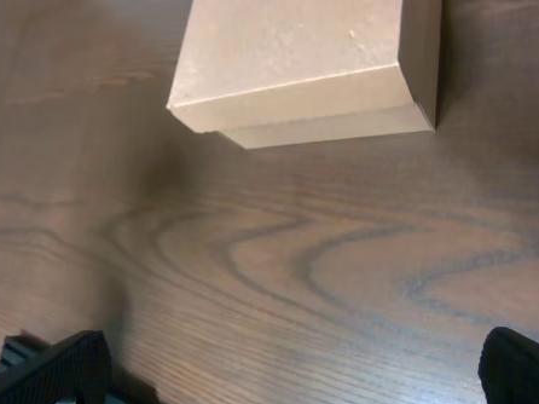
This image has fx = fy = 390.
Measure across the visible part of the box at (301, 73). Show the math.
True size ≈ 20.7 cm
Edges: (175, 73), (436, 73)
Apparent size = 436 - 175 = 261 px
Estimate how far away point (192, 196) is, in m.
0.436
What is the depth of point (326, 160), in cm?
35.4
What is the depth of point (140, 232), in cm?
47.0
